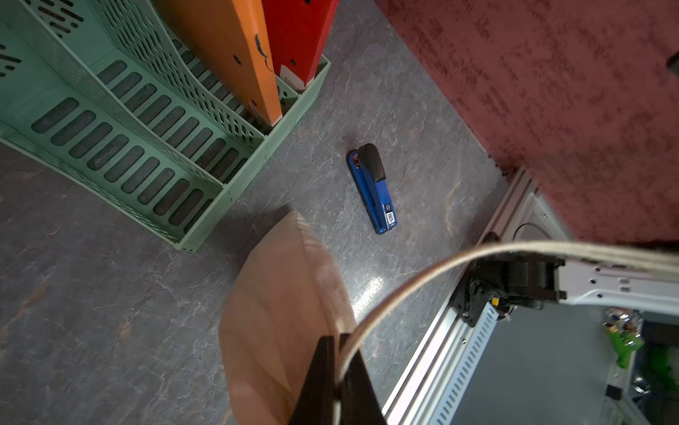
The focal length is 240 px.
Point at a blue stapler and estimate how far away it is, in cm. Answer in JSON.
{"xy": [364, 161], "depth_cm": 41.4}
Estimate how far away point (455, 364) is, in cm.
45.6
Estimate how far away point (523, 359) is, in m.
0.52
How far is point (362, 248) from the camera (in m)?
0.44
